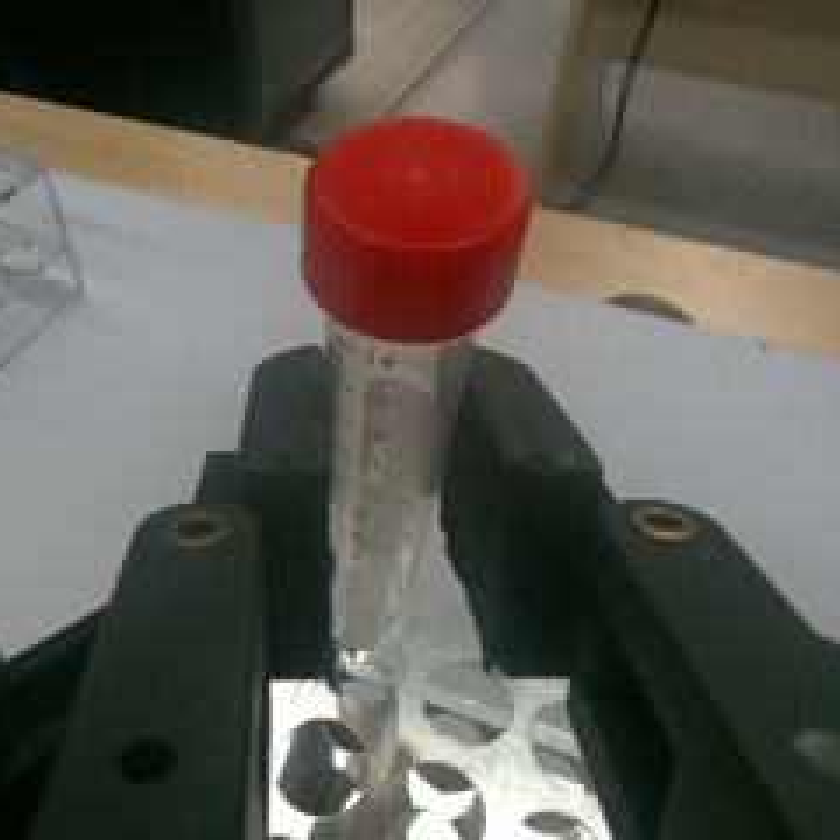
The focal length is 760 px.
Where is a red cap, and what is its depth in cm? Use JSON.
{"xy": [418, 183], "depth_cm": 6.2}
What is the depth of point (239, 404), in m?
0.315
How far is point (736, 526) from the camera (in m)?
0.273
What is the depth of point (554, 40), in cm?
228.9
